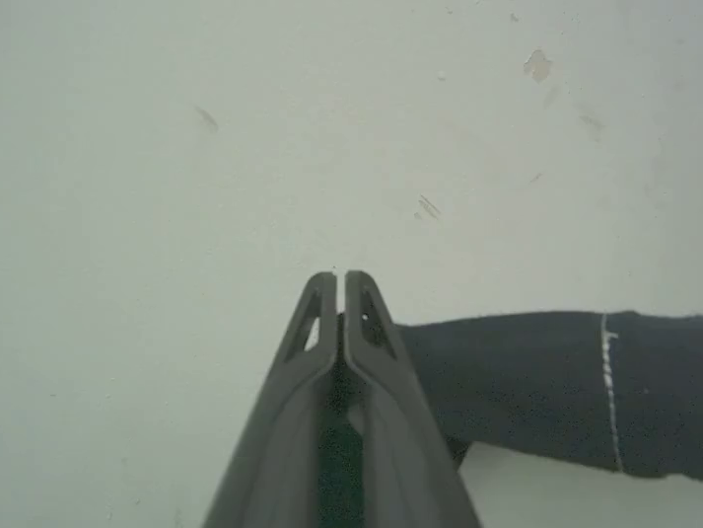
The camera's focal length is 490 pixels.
**Checking: how far is the spot at 142,430 from my camera right now? [inches] Leave out the unit.**
9

**the spot at 99,327 further than 4 inches from cam
(yes/no)**
Yes

**Distance of the spot at 98,248 from the lens? [inches] Leave out the unit.**
8

**Quick one: depth of the spot at 57,502? [inches] Leave out the unit.**
9

**What's the range from the camera to the spot at 122,451? [inches] Leave out the unit.**
9

**What depth does the camera see the spot at 120,111 at? [inches] Leave out the unit.**
8

**Work out how far the spot at 78,249 is from the camera's viewpoint. [inches] Leave out the unit.**
8

